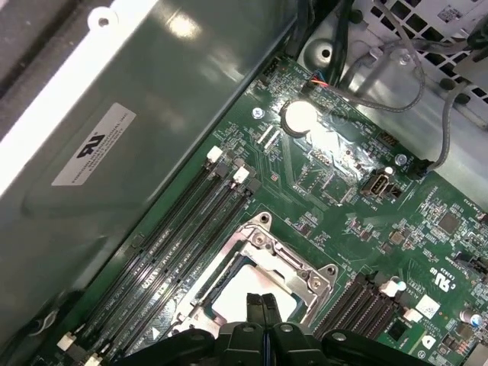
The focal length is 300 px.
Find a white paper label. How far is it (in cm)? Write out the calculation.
Location: (116, 121)
Edges: (65, 185), (126, 108)
Span in the image = √((126 − 65)² + (185 − 108)²) = 98 px
Real span ≈ 3.0 cm
Depth = focal length × real span ÷ span in the image = 300 × 3.0 ÷ 98 = 9.2 cm
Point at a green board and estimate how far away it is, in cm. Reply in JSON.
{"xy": [313, 175], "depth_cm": 19.9}
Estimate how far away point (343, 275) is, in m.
0.198
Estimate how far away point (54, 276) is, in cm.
14.3
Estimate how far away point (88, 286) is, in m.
0.195
